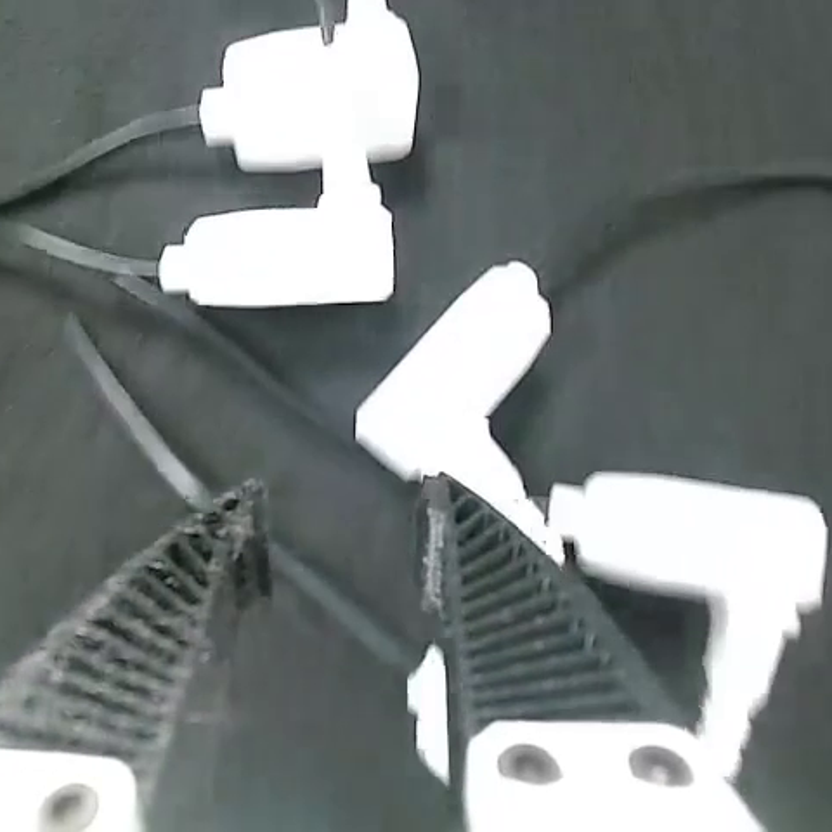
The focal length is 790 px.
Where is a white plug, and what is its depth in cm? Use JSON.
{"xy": [269, 104], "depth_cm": 20.1}
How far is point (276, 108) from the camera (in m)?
0.201
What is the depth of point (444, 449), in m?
0.178
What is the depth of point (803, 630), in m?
0.193
